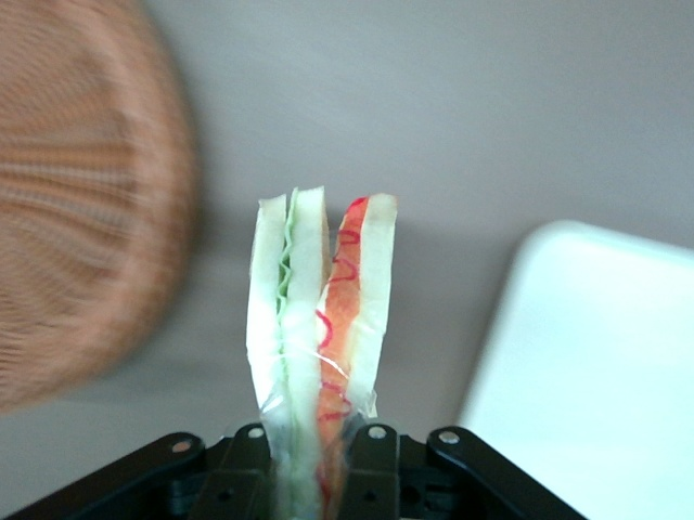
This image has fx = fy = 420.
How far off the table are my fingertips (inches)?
5.2
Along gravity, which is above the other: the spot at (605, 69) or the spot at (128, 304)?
spot at (128, 304)
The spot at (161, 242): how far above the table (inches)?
1.6
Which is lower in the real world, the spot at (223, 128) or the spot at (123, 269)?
spot at (223, 128)
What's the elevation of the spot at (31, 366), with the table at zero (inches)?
1.4
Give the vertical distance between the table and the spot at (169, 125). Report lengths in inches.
1.4
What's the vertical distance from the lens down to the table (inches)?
11.0
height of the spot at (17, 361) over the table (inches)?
1.2
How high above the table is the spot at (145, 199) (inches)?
0.9
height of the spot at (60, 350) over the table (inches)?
1.3
